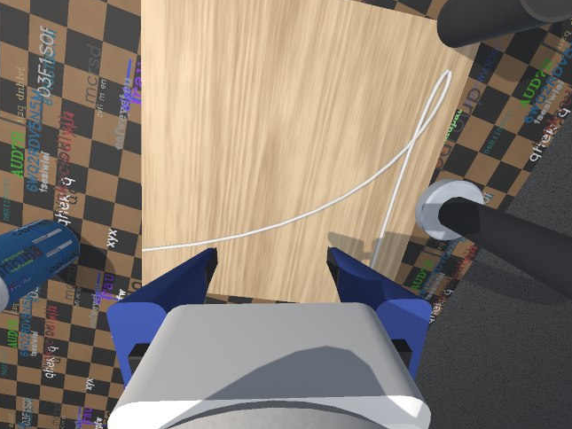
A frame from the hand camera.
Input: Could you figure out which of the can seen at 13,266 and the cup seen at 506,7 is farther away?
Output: The can
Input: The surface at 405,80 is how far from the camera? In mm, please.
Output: About 305 millimeters
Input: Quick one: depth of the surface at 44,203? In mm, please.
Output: About 322 millimeters
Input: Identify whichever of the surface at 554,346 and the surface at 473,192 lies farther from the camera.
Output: The surface at 554,346
